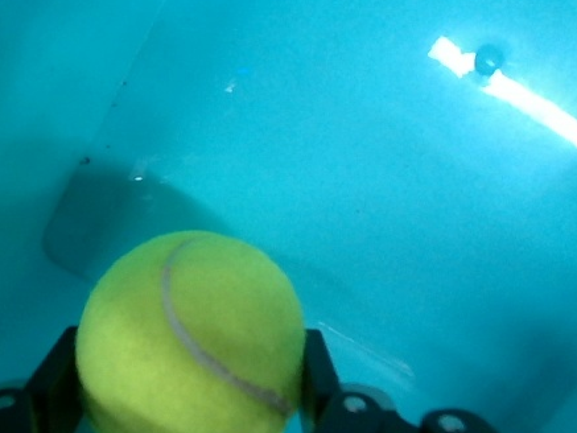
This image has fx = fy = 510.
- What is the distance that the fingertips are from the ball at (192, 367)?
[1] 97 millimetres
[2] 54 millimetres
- 2
